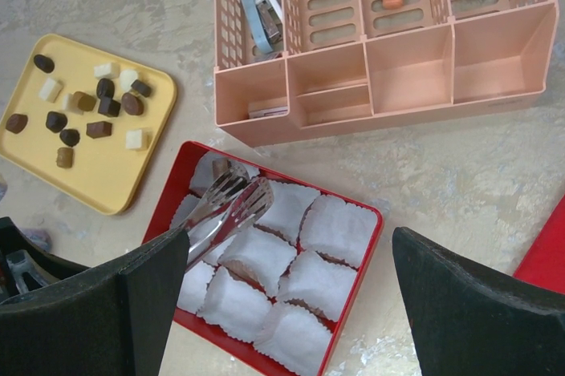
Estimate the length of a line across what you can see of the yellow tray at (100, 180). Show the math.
Physical size ≈ 22.4 cm
Opposite edges: (54, 185), (114, 55)
Size in the image = sqrt((114 - 54)^2 + (185 - 55)^2) = 143 px
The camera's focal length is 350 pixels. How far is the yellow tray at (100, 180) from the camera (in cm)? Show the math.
Depth = focal length * physical size / size in the image = 350 * 22.4 / 143 = 54.8 cm
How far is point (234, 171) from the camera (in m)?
0.426
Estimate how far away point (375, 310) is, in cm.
38.6
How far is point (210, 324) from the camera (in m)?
0.419
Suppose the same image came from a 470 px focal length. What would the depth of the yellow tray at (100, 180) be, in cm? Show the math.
Depth = focal length * physical size / size in the image = 470 * 22.4 / 143 = 73.6 cm
